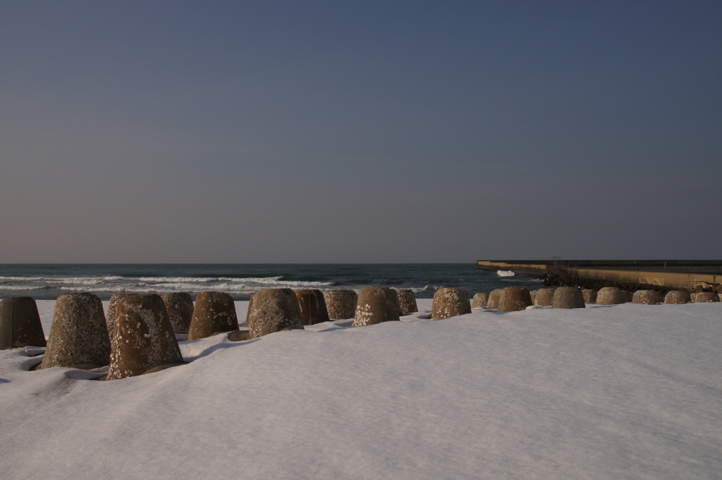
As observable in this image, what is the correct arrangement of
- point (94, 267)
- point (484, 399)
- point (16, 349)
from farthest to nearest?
point (94, 267), point (16, 349), point (484, 399)

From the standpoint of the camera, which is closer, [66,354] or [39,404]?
[39,404]

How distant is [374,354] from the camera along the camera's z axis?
3.50 m

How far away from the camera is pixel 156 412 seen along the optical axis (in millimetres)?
2822

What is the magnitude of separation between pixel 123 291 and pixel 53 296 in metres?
3.01

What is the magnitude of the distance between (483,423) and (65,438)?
6.75 ft

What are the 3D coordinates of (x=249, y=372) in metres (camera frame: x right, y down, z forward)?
(-0.69, 0.82, 3.28)

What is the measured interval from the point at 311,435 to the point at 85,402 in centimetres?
156

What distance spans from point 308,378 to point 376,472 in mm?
1091

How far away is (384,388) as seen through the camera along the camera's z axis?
2961 millimetres

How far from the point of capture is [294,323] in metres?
5.07

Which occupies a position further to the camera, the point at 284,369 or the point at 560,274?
the point at 560,274

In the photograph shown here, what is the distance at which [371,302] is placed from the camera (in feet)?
19.9

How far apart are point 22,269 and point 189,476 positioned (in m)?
72.2

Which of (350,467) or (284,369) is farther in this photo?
(284,369)

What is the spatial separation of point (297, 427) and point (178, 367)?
152cm

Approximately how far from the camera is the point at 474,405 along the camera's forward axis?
2707 millimetres

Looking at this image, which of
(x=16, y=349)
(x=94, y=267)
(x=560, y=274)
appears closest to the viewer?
(x=16, y=349)

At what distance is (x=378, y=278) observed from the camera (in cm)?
3700

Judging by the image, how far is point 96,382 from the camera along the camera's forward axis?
3.59 metres

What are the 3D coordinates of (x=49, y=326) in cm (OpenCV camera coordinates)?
(-465, 129, 788)

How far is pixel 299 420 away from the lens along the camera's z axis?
8.58ft

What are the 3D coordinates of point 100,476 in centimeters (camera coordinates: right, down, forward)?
(-110, 100, 222)
